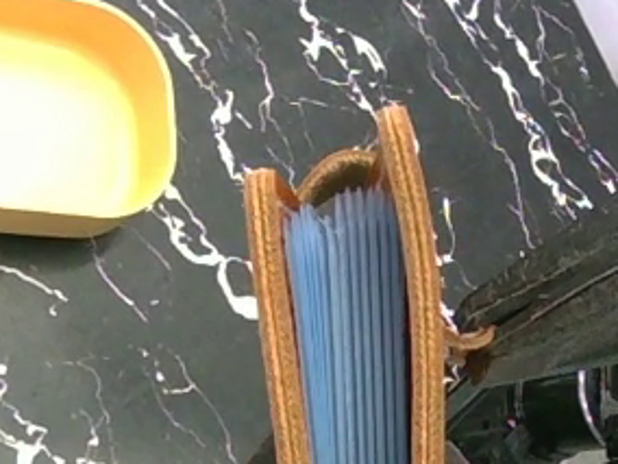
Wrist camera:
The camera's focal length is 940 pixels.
The surface at x=144, y=131 lies at roughly 18.1 inches from the camera.
A string stretched from the surface at x=131, y=349 to the surface at x=251, y=386 would measure 2.6 inches.
The surface at x=575, y=107 sits 27.0 inches from the camera.
The depth at the surface at x=131, y=349 is 17.6 inches.
The range from the camera to the surface at x=251, y=386 is 18.7 inches.
The z-distance from the camera to the surface at x=279, y=262 is 4.0 inches.
